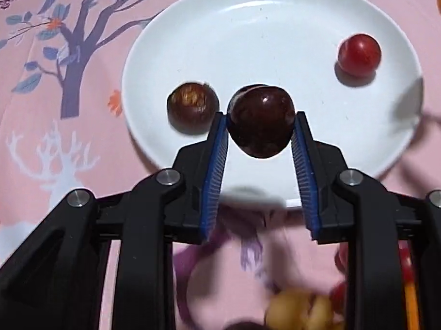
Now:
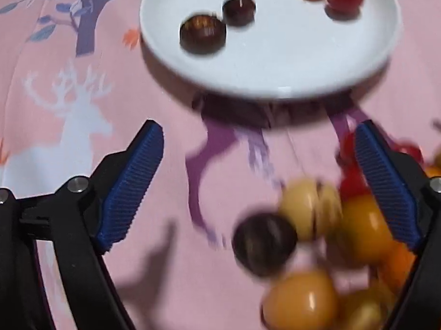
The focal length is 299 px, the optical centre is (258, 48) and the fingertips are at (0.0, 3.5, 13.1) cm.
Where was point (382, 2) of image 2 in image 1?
[400, 61]
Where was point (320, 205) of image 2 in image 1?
[310, 322]
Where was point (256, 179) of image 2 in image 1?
[247, 280]
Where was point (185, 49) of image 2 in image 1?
[173, 126]
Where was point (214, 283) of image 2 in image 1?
out of view
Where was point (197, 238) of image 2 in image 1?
out of view
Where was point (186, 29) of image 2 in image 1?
[174, 103]
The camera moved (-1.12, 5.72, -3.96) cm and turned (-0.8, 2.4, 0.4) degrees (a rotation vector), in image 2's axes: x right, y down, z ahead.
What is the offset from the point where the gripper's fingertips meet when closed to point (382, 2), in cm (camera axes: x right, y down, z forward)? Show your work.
Same point in image 1: (400, 61)
Lens distortion: too large to triangulate
Depth ≈ 29.3 cm
Right of the camera ≈ 13.1 cm
Down from the camera ≈ -4.9 cm
Offset = (right, down, depth) − fingertips = (13.1, -4.9, 29.3) − (0.0, 3.5, 13.1) = (13.1, -8.4, 16.2) cm
Is that point where the fingertips would close? no
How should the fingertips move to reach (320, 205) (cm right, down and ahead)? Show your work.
Same point in image 1: (310, 322)
Lens distortion: too large to triangulate
Depth ≈ 14.9 cm
Right of the camera ≈ 3.5 cm
Down from the camera ≈ 8.9 cm
Offset = (right, down, depth) − fingertips = (3.5, 8.9, 14.9) − (0.0, 3.5, 13.1) = (3.5, 5.4, 1.8) cm
Is that point where the fingertips would close? no
